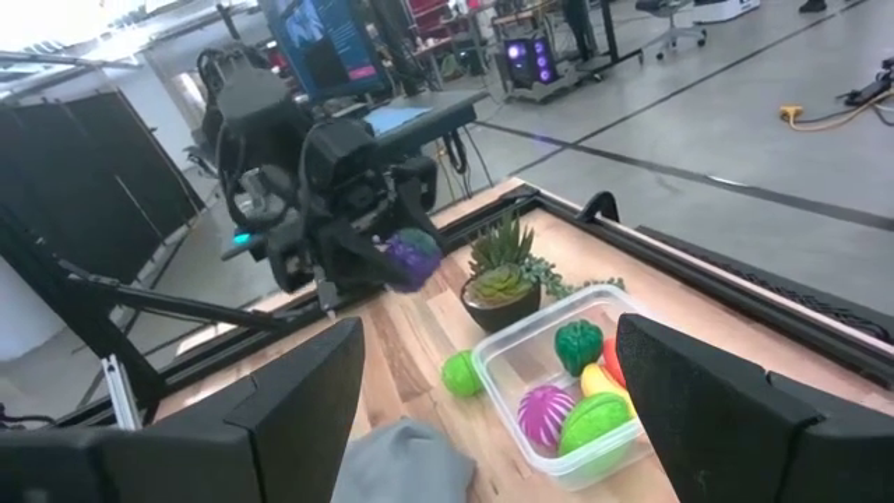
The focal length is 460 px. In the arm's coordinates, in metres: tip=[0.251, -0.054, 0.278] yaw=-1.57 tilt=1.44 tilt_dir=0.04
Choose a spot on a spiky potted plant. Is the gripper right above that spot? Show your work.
Spiky potted plant: pixel (503, 281)
Going straight down, the gripper lands: below the picture
Offset right in the picture ~ -0.013 m
Offset up in the picture ~ 0.370 m
Picture right, in the arm's axes = (cos(yaw), sin(yaw)) = (cos(-1.57), sin(-1.57)) = (0.001, -1.000)
Picture up, in the arm's axes = (-sin(yaw), cos(yaw)) = (1.000, 0.001)
Move = offset right * picture right + offset up * picture up = -0.013 * (0.001, -1.000) + 0.370 * (1.000, 0.001) = (0.370, 0.013) m
New position = tip + move = (0.251, -0.054) + (0.370, 0.013) = (0.621, -0.041) m
Distance to move = sqrt(0.370**2 + 0.013**2) = 0.370 m
Lined up (within 0.02 m)? 0.370 >= 0.02, so no
